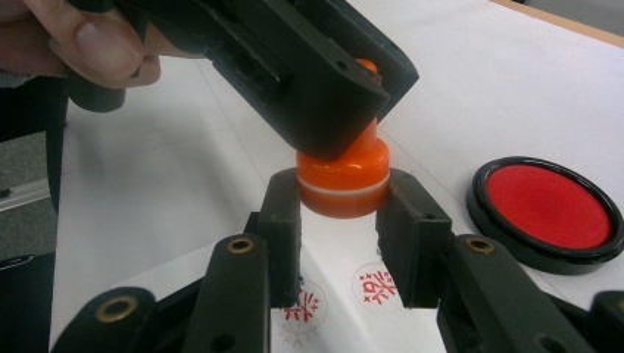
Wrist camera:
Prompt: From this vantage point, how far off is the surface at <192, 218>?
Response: Close to 6.7 inches.

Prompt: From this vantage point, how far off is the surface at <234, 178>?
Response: Close to 7.5 inches.

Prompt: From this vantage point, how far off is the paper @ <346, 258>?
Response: Close to 6.0 inches.

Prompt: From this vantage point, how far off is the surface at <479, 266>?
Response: Close to 2.4 inches.

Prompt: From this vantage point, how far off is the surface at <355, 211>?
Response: Close to 3.4 inches.

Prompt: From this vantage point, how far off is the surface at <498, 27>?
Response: Close to 14.1 inches.

